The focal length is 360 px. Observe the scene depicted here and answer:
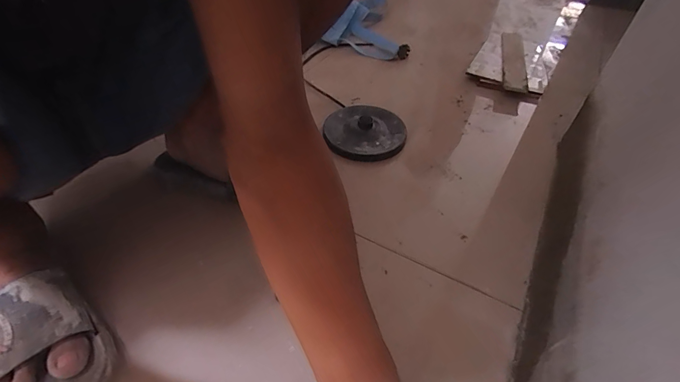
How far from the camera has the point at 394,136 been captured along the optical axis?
24.86 inches

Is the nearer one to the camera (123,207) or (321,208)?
(321,208)

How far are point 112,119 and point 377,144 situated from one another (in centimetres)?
38.7

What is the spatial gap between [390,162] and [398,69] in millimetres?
339

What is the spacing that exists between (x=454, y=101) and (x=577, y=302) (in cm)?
52.7

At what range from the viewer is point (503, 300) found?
432mm

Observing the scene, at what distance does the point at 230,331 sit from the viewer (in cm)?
40.2

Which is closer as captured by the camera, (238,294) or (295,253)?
(295,253)

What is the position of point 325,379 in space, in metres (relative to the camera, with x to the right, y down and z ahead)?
(-0.011, 0.146, 0.274)

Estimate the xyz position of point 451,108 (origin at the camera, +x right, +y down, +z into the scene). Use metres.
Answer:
(0.228, -0.169, 0.730)

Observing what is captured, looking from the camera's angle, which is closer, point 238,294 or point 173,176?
point 238,294

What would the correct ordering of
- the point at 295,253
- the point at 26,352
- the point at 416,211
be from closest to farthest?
1. the point at 295,253
2. the point at 26,352
3. the point at 416,211

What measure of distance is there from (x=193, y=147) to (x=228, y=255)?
16.1 cm

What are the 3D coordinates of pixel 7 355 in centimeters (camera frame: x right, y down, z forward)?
(-31.2, 15.4, 33.3)

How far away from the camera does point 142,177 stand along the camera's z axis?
569 millimetres

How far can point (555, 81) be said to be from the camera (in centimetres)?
108.6

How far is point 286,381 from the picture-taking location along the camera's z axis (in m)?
0.360

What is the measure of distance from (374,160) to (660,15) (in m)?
0.405

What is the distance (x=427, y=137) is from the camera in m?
0.660

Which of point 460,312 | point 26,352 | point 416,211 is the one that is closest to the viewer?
point 26,352

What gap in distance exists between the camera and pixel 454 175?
0.584 metres

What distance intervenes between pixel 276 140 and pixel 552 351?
0.984 feet

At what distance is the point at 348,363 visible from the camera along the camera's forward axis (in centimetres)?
26.6
